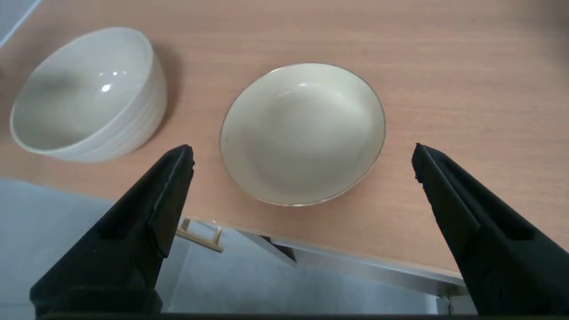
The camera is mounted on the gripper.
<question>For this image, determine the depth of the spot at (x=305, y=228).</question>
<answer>229 millimetres</answer>
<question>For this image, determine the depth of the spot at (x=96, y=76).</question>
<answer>329 millimetres</answer>
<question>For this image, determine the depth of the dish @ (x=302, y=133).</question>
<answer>274 millimetres</answer>
